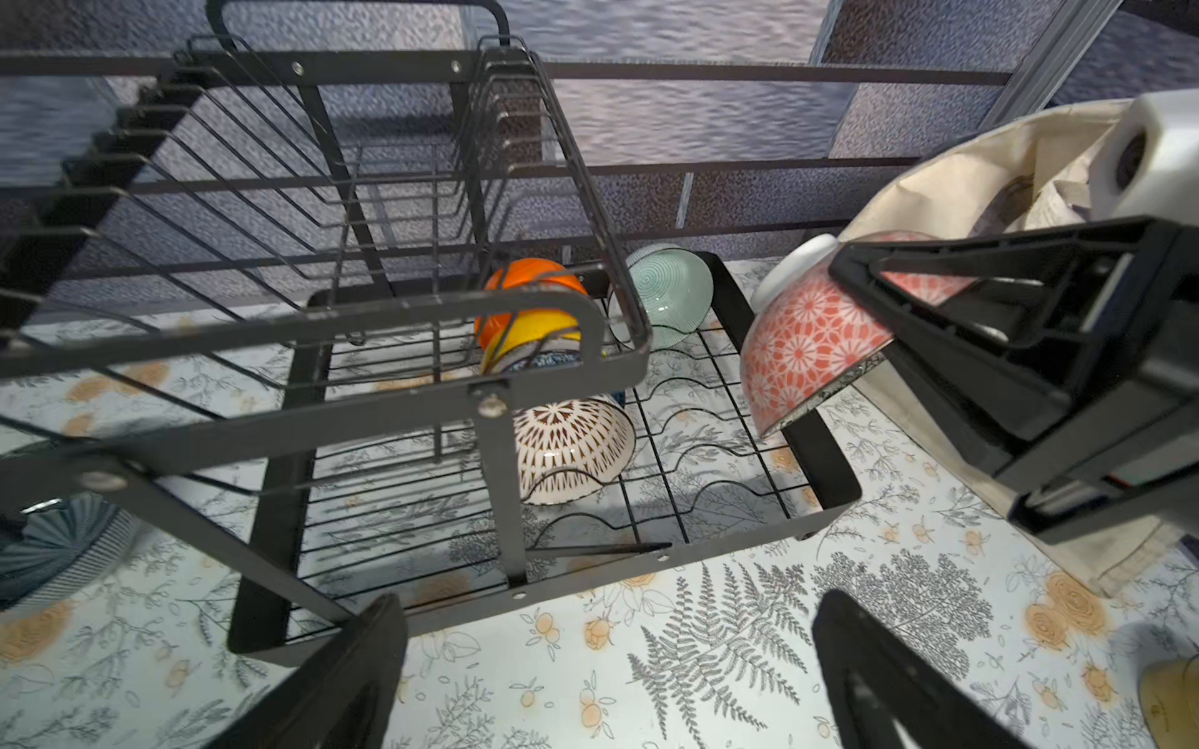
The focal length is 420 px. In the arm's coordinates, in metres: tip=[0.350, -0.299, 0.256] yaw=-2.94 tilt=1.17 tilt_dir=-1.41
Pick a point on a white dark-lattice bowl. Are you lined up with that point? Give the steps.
White dark-lattice bowl: at (570, 448)
Spot straight below the gripper: (572, 701)
Error right in the image ≈ -0.010 m
Error up in the image ≈ 0.160 m
Image right, in the arm's axes = (cos(yaw), sin(yaw)) = (cos(-2.94), sin(-2.94)) = (-0.980, -0.200)
Image up, in the arm's axes = (-sin(yaw), cos(yaw)) = (0.200, -0.980)
Move = error right × image right + error up × image up = -0.010 × (-0.980, -0.200) + 0.160 × (0.200, -0.980) = (0.042, -0.155) m
Goal = tip + move = (0.350, -0.299) + (0.042, -0.155) = (0.392, -0.454) m
Distance to move = √(0.042² + (-0.155)²) = 0.161 m
Lined up (within 0.02 m)? 0.161 ≥ 0.02, so no
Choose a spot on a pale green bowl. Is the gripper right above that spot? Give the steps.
Pale green bowl: at (667, 293)
Spot straight below the gripper: (572, 701)
Error right in the image ≈ 0.081 m
Error up in the image ≈ 0.311 m
Image right, in the arm's axes = (cos(yaw), sin(yaw)) = (cos(-2.94), sin(-2.94)) = (-0.980, -0.200)
Image up, in the arm's axes = (-sin(yaw), cos(yaw)) = (0.200, -0.980)
Move = error right × image right + error up × image up = 0.081 × (-0.980, -0.200) + 0.311 × (0.200, -0.980) = (-0.017, -0.321) m
Goal = tip + move = (0.350, -0.299) + (-0.017, -0.321) = (0.333, -0.620) m
Distance to move = √((-0.017)² + (-0.321)²) = 0.321 m
Lined up (within 0.02 m)? 0.321 ≥ 0.02, so no
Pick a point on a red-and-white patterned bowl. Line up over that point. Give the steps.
Red-and-white patterned bowl: at (804, 336)
Spot straight below the gripper: (572, 701)
Error right in the image ≈ 0.073 m
Error up in the image ≈ 0.085 m
Image right, in the arm's axes = (cos(yaw), sin(yaw)) = (cos(-2.94), sin(-2.94)) = (-0.980, -0.200)
Image up, in the arm's axes = (-sin(yaw), cos(yaw)) = (0.200, -0.980)
Move = error right × image right + error up × image up = 0.073 × (-0.980, -0.200) + 0.085 × (0.200, -0.980) = (-0.055, -0.098) m
Goal = tip + move = (0.350, -0.299) + (-0.055, -0.098) = (0.295, -0.397) m
Distance to move = √((-0.055)² + (-0.098)²) = 0.112 m
Lined up already (within 0.02 m)? 0.112 ≥ 0.02, so no
